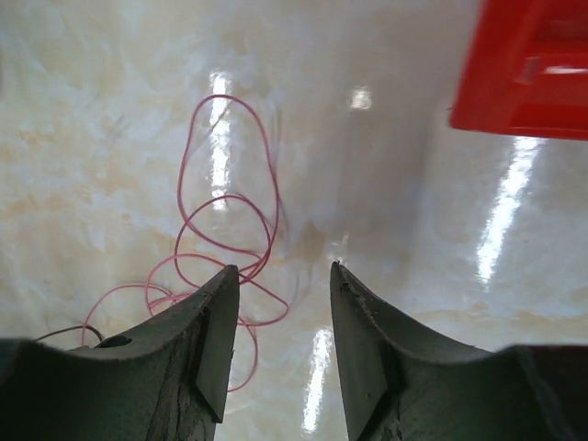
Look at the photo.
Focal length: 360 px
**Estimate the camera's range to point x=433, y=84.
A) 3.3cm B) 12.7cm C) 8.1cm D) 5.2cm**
B

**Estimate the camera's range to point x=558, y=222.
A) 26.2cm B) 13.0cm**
B

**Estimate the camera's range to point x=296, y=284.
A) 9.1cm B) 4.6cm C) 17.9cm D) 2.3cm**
C

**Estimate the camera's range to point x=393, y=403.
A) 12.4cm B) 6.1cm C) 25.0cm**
B

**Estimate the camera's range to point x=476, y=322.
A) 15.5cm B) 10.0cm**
A

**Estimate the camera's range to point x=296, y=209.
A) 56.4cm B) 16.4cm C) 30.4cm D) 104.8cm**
B

